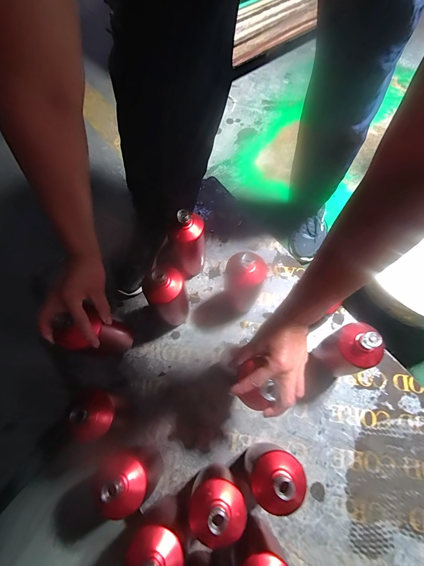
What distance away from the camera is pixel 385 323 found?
2.895 ft

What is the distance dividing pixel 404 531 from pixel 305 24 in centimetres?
173.4

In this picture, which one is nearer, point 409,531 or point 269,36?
point 409,531

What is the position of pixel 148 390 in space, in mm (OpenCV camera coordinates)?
(-143, 245, 629)

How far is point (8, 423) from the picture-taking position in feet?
2.242

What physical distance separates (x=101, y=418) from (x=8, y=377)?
1.501 ft

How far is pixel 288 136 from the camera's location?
1055 millimetres

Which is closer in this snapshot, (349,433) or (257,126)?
(349,433)

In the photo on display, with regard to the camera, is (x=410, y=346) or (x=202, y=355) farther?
(x=410, y=346)

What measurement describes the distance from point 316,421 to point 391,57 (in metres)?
0.652

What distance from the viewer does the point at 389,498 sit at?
52.2 centimetres

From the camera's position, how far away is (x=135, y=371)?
0.630 m

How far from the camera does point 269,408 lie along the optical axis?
39.7 cm

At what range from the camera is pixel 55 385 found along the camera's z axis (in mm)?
778

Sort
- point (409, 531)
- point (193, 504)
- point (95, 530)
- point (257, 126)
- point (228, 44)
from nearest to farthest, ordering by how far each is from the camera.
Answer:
point (193, 504) < point (228, 44) < point (409, 531) < point (95, 530) < point (257, 126)

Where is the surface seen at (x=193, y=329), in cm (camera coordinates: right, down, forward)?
(-4.3, 11.1, 66.4)

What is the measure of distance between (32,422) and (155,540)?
1.689ft

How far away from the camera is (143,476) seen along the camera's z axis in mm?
409

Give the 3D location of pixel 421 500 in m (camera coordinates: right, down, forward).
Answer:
(0.395, 0.410, 0.519)

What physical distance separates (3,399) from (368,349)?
833 mm

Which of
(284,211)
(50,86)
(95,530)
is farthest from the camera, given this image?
(284,211)

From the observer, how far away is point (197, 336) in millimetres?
660

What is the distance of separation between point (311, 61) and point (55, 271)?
4.604 feet
